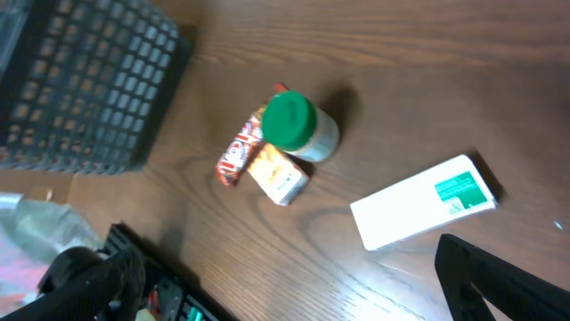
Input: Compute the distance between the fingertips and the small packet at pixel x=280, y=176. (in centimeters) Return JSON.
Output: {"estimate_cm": 28.3}
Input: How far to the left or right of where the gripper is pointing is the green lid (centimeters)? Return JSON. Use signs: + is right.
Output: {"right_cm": 0.7}
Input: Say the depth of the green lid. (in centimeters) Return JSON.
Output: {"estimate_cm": 31.8}
